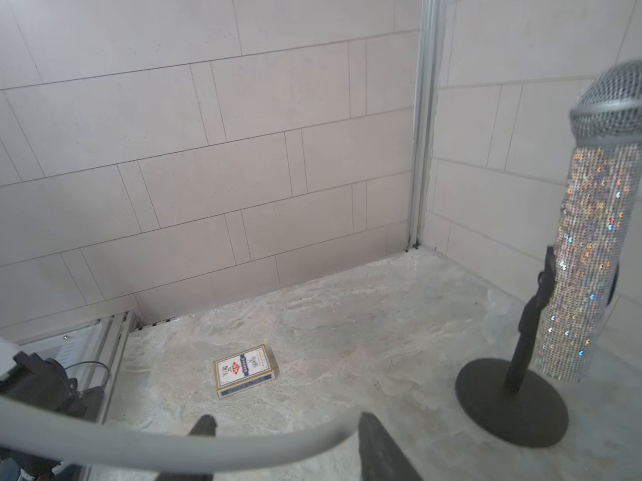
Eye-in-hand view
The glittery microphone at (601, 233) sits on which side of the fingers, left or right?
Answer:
right
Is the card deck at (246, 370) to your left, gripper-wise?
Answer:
yep
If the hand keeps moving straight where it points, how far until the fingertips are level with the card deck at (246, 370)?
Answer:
10.9 inches
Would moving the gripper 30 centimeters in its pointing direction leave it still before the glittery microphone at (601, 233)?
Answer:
nope
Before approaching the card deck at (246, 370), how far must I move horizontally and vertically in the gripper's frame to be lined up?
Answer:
left by 2.7 inches; down by 10.4 inches
